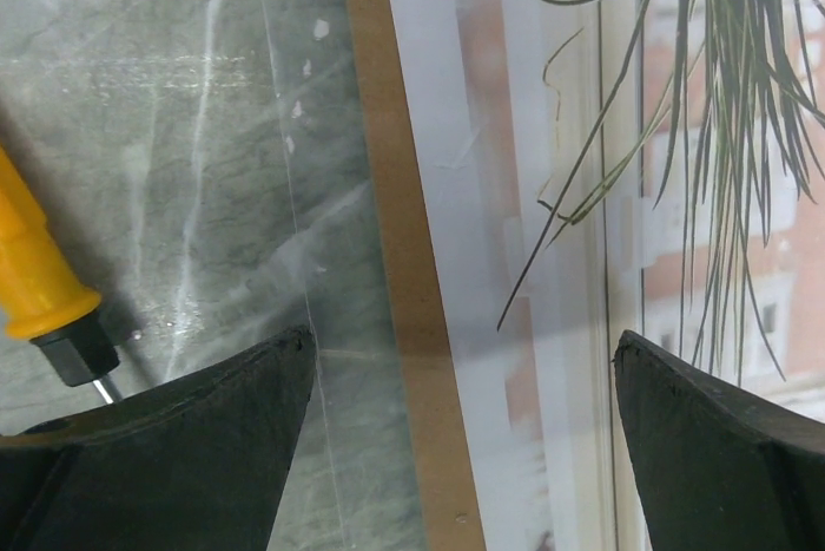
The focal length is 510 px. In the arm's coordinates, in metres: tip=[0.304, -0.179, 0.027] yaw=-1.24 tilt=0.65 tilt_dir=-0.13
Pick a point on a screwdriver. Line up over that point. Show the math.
Screwdriver: pixel (50, 304)
Spot straight below the gripper: (451, 320)
Error right in the image ≈ -0.098 m
Error up in the image ≈ 0.020 m
Image right, in the arm's axes = (cos(yaw), sin(yaw)) = (cos(-1.24), sin(-1.24)) = (0.325, -0.946)
Image up, in the arm's axes = (-sin(yaw), cos(yaw)) = (0.946, 0.325)
Move = error right × image right + error up × image up = -0.098 × (0.325, -0.946) + 0.020 × (0.946, 0.325) = (-0.013, 0.099) m
Goal = tip + move = (0.304, -0.179) + (-0.013, 0.099) = (0.291, -0.080) m
Length of the move = √((-0.013)² + 0.099²) = 0.100 m
Lined up before moving (within 0.02 m)? 0.100 ≥ 0.02, so no
